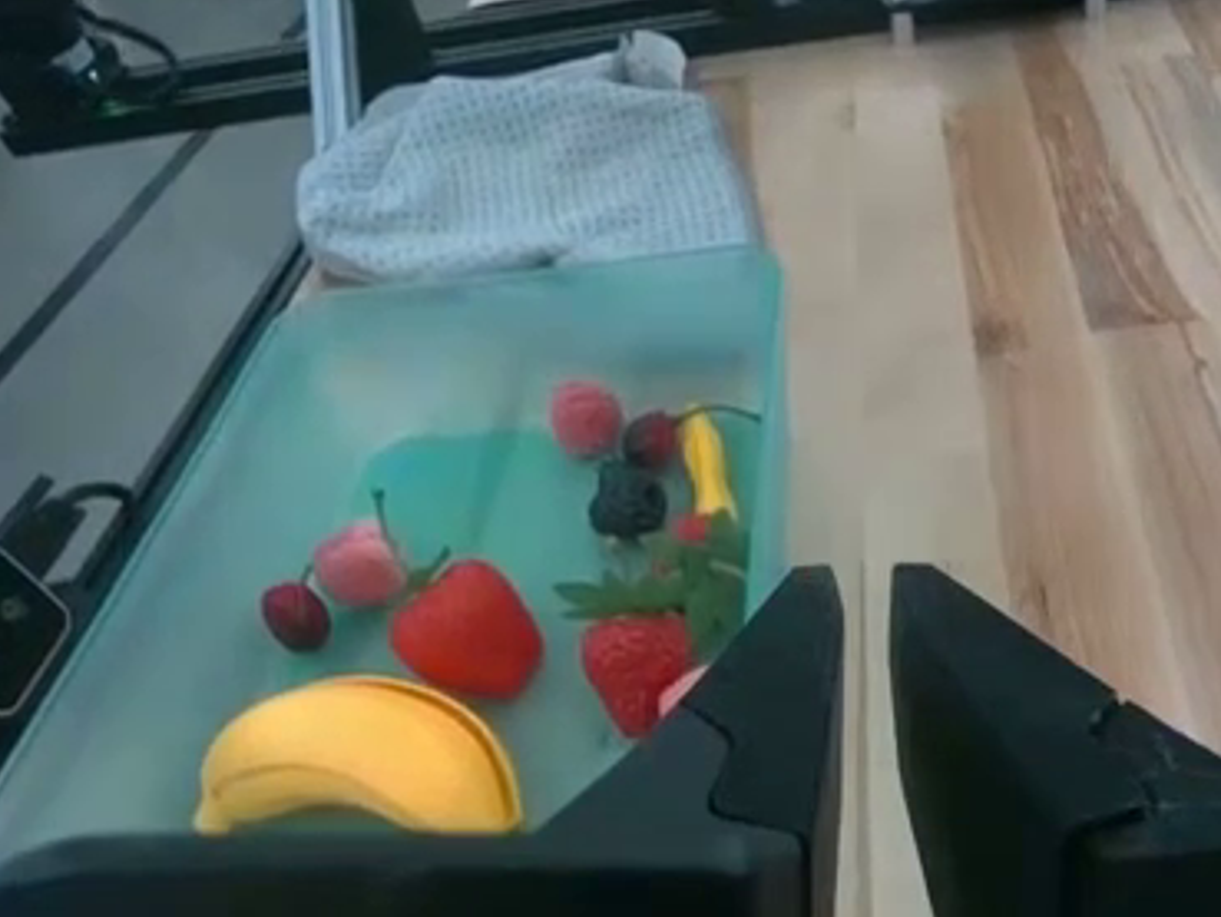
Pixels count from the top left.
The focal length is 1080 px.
> If the container at 395,385 were knocked straight sideways toward the farther of the photo's left and right edges, which edge would it head for, left or right?
right
> Would a gripper starting at the right edge of the image have less or more risk of hitting the container at 395,385 than one at the left edge?
less
> Hooking the banana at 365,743 and towing it leftward across the picture would take it which way, toward the centre or away from the centre?
away from the centre
